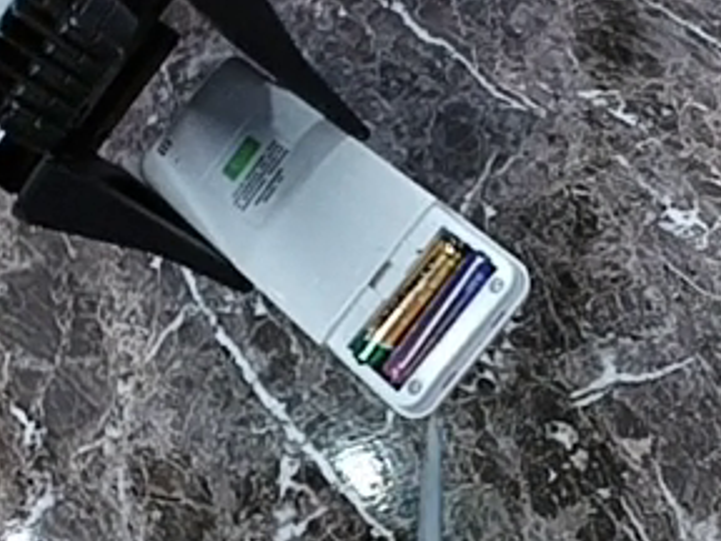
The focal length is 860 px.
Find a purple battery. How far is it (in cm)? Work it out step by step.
Pixel: (476, 271)
Edge pixels: (389, 382), (486, 258)
Apparent span = √((486 - 389)² + (382 - 258)²) = 157 px
Actual span ≈ 4.4 cm
Depth = focal length × actual span / apparent span = 860 × 4.4 / 157 = 24.1 cm
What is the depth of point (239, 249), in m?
0.263
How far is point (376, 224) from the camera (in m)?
0.249
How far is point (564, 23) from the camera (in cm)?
57.7
